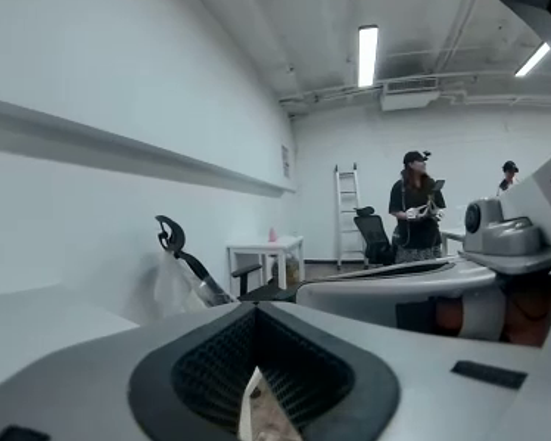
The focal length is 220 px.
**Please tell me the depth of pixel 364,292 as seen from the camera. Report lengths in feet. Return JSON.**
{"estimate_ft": 0.3}

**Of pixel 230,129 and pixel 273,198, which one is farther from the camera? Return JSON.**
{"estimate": "pixel 273,198"}

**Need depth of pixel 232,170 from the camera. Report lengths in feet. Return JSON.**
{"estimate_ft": 6.6}

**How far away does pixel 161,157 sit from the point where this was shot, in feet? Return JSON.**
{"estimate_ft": 4.5}

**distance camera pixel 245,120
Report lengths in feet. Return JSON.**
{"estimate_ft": 7.6}

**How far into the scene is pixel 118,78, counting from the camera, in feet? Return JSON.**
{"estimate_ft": 2.8}

